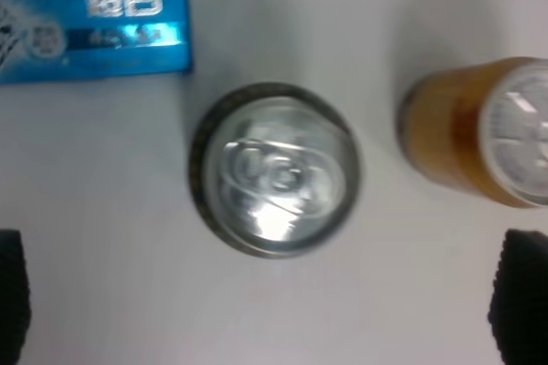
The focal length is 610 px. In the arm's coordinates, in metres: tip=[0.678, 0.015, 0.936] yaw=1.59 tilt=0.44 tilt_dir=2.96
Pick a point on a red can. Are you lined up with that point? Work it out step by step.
Red can: pixel (275, 171)
Spot straight below the gripper: (232, 221)
Gap right in the image ≈ 0.014 m
Gap up in the image ≈ 0.018 m
Image right, in the arm's axes = (cos(yaw), sin(yaw)) = (cos(1.59), sin(1.59)) = (-0.019, 1.000)
Image up, in the arm's axes = (-sin(yaw), cos(yaw)) = (-1.000, -0.019)
Move = gap right * image right + gap up * image up = 0.014 * (-0.019, 1.000) + 0.018 * (-1.000, -0.019) = (-0.018, 0.014) m
New position = tip + move = (0.678, 0.015) + (-0.018, 0.014) = (0.660, 0.029) m
Distance to move = sqrt((-0.018)^2 + 0.014^2) = 0.023 m
Lined up (within 0.02 m)? 0.023 >= 0.02, so no
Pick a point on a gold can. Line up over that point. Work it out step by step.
Gold can: pixel (493, 131)
Spot straight below the gripper: (232, 221)
Gap right in the image ≈ 0.100 m
Gap up in the image ≈ 0.032 m
Image right, in the arm's axes = (cos(yaw), sin(yaw)) = (cos(1.59), sin(1.59)) = (-0.019, 1.000)
Image up, in the arm's axes = (-sin(yaw), cos(yaw)) = (-1.000, -0.019)
Move = gap right * image right + gap up * image up = 0.100 * (-0.019, 1.000) + 0.032 * (-1.000, -0.019) = (-0.034, 0.099) m
New position = tip + move = (0.678, 0.015) + (-0.034, 0.099) = (0.644, 0.114) m
Distance to move = sqrt((-0.034)^2 + 0.099^2) = 0.105 m
Lined up before moving (within 0.02 m)? 0.105 >= 0.02, so no
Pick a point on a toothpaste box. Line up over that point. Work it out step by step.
Toothpaste box: pixel (54, 17)
Spot straight below the gripper: (232, 221)
Gap right in the image ≈ -0.072 m
Gap up in the image ≈ 0.082 m
Image right, in the arm's axes = (cos(yaw), sin(yaw)) = (cos(1.59), sin(1.59)) = (-0.019, 1.000)
Image up, in the arm's axes = (-sin(yaw), cos(yaw)) = (-1.000, -0.019)
Move = gap right * image right + gap up * image up = -0.072 * (-0.019, 1.000) + 0.082 * (-1.000, -0.019) = (-0.081, -0.074) m
New position = tip + move = (0.678, 0.015) + (-0.081, -0.074) = (0.597, -0.059) m
Distance to move = sqrt((-0.081)^2 + (-0.074)^2) = 0.110 m
Lined up before moving (within 0.02 m)? 0.110 >= 0.02, so no
